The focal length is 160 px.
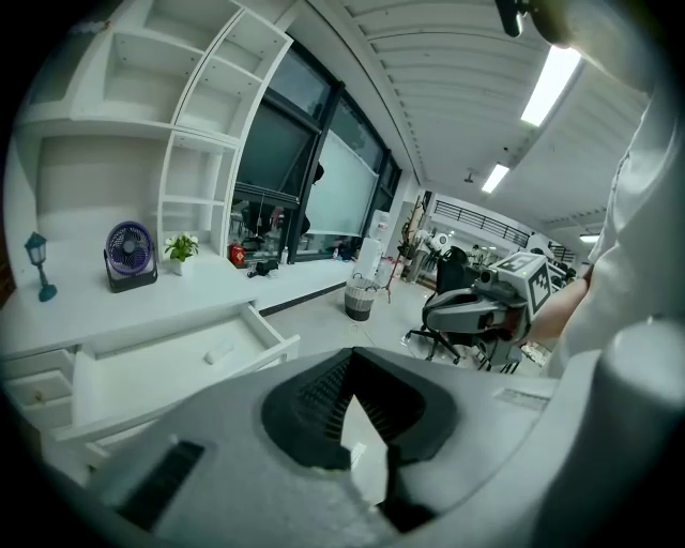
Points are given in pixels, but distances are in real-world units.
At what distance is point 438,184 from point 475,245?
2.05m

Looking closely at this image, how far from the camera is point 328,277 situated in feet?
6.82

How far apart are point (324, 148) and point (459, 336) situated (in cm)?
209.9

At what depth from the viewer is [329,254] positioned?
2.48 metres

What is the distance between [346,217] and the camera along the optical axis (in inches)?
99.52

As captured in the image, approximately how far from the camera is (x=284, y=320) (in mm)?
1473

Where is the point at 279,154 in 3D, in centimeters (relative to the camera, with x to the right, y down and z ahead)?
(-62.1, -110.2, 125.7)

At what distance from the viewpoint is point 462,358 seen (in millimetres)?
1550

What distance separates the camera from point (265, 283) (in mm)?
1298

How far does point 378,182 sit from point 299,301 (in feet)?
8.33

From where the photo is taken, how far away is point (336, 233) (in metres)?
2.46

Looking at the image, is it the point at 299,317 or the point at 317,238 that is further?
the point at 317,238

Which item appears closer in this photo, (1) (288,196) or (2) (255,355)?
(2) (255,355)

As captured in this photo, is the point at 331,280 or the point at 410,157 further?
the point at 410,157

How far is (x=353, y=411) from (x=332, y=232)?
2138 mm

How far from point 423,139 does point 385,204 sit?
1551 millimetres

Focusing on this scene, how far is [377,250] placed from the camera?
249.9 centimetres

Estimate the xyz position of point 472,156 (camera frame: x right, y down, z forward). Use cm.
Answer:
(221.9, -202.5, 203.4)

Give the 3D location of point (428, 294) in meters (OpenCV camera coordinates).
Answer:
(1.838, 0.514, 3.351)

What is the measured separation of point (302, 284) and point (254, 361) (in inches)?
55.19

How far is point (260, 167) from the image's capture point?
117.6 centimetres

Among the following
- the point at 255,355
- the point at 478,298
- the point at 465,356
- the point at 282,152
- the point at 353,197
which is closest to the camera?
the point at 478,298

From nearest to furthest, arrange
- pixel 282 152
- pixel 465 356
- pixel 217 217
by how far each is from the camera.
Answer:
1. pixel 217 217
2. pixel 282 152
3. pixel 465 356
